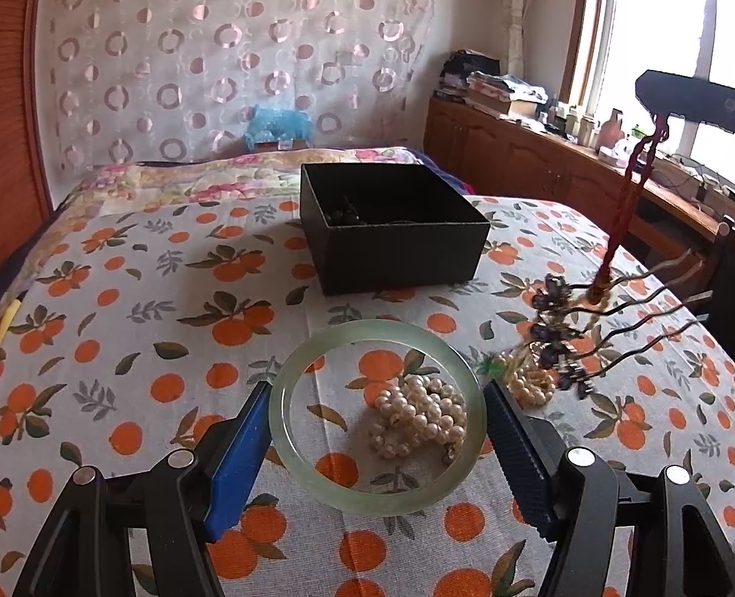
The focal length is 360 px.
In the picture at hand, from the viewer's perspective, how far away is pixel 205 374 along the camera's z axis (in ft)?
0.644

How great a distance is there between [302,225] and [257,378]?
174 millimetres

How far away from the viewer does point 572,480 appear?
0.063 m

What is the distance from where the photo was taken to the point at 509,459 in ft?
0.284

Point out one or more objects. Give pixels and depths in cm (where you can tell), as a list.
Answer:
- orange-print cloth (159,341): 20.9 cm
- red beaded string (632,200)
- square black box (391,229): 23.9 cm

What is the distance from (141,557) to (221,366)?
0.122 m

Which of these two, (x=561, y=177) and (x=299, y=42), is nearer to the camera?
(x=561, y=177)

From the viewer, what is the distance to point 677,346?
0.848 feet

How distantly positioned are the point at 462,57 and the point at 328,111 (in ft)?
2.928

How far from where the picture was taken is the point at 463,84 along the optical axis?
1838 millimetres

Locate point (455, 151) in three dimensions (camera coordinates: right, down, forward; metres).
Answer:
(0.516, -0.876, 1.985)

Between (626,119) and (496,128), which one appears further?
(496,128)

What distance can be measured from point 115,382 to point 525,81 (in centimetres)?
237.1

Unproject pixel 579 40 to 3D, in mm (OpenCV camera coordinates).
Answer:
(1133, -1405, 1334)

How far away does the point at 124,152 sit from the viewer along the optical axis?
1590 mm

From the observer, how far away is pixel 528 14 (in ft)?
5.066

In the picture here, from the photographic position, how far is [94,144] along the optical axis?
1.472 metres

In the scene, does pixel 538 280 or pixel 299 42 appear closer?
pixel 538 280
